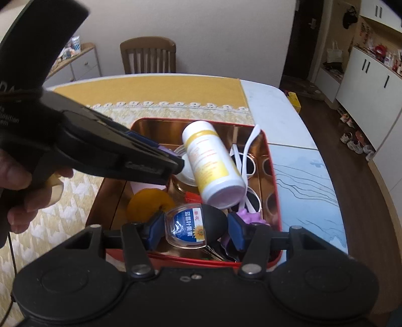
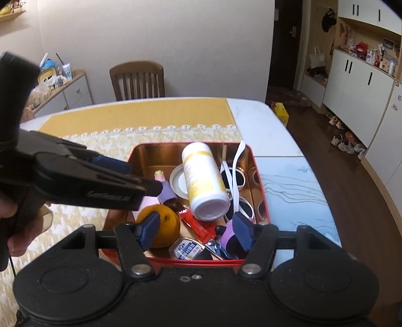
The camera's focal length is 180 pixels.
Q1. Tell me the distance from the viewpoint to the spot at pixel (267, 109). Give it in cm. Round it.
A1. 51cm.

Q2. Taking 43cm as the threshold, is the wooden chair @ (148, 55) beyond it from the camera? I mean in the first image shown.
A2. Yes.

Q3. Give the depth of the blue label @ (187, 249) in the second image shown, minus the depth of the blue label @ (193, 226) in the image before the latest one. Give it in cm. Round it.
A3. 7cm.

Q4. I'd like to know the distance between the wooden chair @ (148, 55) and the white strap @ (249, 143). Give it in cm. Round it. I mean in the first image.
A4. 110cm.

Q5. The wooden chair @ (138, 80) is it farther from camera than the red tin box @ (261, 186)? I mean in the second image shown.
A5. Yes.

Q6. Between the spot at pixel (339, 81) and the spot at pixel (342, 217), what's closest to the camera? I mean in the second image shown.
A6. The spot at pixel (342, 217).

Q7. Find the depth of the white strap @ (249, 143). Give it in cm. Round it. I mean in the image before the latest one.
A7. 21cm.

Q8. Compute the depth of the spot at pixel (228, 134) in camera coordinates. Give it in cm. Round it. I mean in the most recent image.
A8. 40cm.

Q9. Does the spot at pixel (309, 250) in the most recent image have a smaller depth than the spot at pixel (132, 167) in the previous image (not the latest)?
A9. Yes.

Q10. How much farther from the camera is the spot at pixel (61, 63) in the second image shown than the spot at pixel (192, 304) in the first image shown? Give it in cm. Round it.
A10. 81cm.

